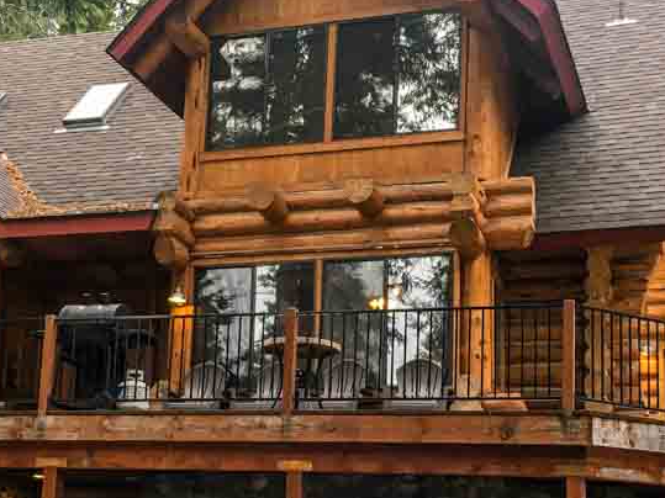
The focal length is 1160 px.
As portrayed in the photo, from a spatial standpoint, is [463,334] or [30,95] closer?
[463,334]

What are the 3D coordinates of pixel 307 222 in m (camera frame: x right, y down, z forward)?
(-0.29, -0.31, 13.73)

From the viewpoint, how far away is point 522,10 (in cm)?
1346

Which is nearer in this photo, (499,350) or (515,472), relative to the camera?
(515,472)

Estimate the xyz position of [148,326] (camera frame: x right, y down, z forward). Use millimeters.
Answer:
(-2349, 987, 14726)

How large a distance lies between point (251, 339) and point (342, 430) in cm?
208

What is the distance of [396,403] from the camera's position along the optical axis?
12061mm

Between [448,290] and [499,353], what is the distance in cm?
178

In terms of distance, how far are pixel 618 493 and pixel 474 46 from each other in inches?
210

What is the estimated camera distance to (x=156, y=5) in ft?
47.5

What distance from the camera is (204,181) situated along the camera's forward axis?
1447cm

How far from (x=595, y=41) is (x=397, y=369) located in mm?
7786

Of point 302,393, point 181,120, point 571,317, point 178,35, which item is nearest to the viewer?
point 571,317

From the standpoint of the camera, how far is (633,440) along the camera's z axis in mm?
10949

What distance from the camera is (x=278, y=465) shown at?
11.6 meters

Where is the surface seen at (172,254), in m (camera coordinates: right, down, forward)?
(-1.94, 0.07, 14.01)

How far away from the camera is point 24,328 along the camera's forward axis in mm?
16201

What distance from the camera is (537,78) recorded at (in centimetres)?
1499

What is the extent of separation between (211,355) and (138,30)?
13.8ft

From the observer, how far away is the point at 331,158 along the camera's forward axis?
13993 mm

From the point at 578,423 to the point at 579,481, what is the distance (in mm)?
587

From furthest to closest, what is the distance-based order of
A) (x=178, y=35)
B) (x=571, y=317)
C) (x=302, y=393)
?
(x=178, y=35) > (x=302, y=393) > (x=571, y=317)

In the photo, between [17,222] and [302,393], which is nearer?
[302,393]
